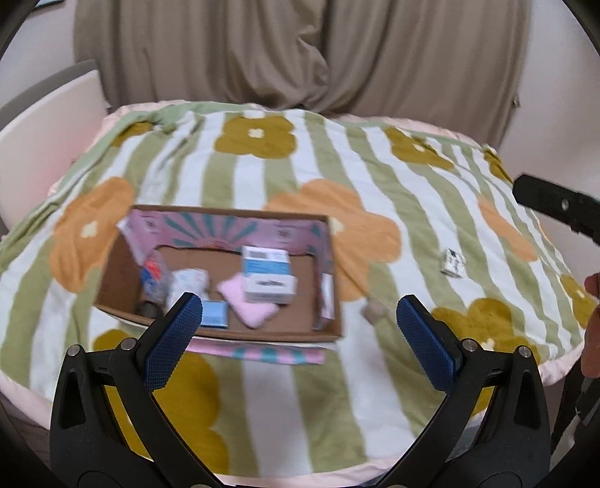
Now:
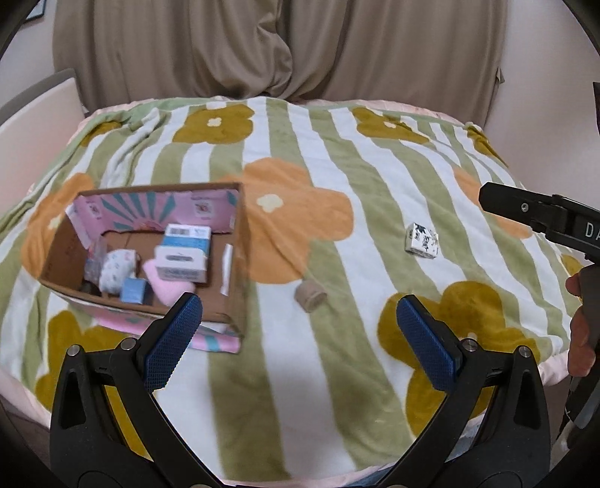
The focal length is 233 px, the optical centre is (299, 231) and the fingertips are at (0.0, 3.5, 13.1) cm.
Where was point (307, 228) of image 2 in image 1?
[365, 251]
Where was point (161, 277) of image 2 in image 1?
[246, 300]
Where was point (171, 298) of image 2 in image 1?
[256, 319]
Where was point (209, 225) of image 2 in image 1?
[285, 248]
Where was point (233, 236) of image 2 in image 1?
[327, 265]
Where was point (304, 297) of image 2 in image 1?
[372, 313]
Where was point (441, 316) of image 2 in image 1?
[467, 326]
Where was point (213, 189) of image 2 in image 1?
[299, 219]
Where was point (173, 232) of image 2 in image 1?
[253, 256]
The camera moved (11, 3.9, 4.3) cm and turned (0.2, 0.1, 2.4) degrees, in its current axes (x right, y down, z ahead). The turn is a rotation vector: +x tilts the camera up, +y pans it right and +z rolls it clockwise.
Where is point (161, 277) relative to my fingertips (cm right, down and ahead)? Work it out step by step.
In image 1: (246, 300)
Lens distortion: too large to triangulate
Depth ≈ 26.6 cm
Right of the camera ≈ -18.4 cm
Down from the camera ≈ 6.1 cm
From the fingertips = (right, down, depth) − fingertips = (-18.4, 6.1, 26.6) − (0.0, 3.5, 13.1) = (-18.4, 2.6, 13.5) cm
Is that point where the fingertips would close? no
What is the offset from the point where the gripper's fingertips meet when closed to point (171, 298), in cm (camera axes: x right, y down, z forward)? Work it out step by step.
In image 1: (256, 319)
Lens distortion: too large to triangulate
Depth ≈ 26.5 cm
Right of the camera ≈ -17.0 cm
Down from the camera ≈ 8.9 cm
From the fingertips = (right, down, depth) − fingertips = (-17.0, 8.9, 26.5) − (0.0, 3.5, 13.1) = (-17.0, 5.4, 13.4) cm
Is that point where the fingertips would close? no
